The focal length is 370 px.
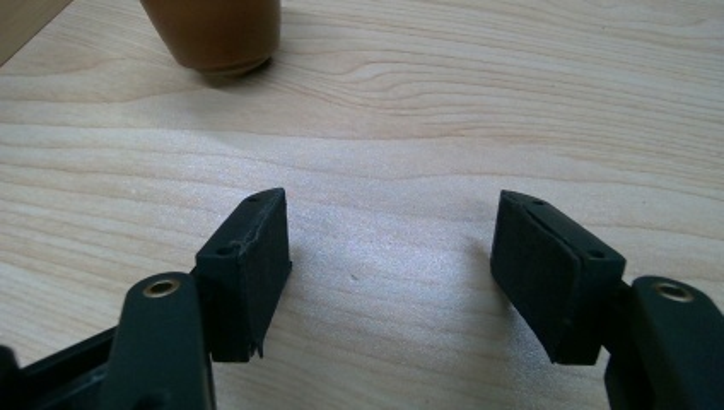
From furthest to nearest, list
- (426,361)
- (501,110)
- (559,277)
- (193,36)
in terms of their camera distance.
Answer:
1. (501,110)
2. (193,36)
3. (426,361)
4. (559,277)

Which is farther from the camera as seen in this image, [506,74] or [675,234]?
[506,74]

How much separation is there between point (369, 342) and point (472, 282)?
0.03 metres

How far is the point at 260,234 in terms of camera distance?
0.232 ft

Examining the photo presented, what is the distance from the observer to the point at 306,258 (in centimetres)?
10.8

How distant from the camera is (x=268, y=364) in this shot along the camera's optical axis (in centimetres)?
9.4

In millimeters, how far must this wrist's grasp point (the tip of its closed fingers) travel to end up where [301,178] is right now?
33

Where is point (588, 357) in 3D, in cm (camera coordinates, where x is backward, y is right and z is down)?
(-6.9, 4.3, 2.9)

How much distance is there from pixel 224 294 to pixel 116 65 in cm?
13.2

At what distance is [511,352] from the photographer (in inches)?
3.78

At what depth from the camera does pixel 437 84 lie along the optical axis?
0.467 feet

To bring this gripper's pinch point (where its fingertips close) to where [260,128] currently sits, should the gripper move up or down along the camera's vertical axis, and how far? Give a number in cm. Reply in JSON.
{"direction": "up", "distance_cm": 3.3}

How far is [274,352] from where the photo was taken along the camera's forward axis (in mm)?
96

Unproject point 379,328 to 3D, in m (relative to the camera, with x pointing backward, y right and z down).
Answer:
(-0.099, 0.005, 0.033)

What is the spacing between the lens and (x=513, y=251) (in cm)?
8.4

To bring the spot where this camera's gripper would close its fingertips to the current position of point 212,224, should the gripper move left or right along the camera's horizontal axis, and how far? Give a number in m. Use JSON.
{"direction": "left", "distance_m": 0.054}

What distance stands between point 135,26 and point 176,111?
0.06 meters

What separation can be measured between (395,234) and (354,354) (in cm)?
3.6

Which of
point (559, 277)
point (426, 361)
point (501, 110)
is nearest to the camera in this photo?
point (559, 277)

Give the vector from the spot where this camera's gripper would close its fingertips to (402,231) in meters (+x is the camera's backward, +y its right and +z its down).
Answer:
(0.000, 0.004, 0.002)

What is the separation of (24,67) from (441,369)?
18.8 cm

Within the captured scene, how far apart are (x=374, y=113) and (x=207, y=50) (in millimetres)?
60

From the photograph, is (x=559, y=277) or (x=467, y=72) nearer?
(x=559, y=277)

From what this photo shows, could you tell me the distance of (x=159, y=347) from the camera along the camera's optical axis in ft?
0.16

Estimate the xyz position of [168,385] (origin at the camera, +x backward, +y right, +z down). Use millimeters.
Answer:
(-43, -22, 21)

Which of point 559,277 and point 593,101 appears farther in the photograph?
point 593,101

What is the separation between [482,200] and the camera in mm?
118
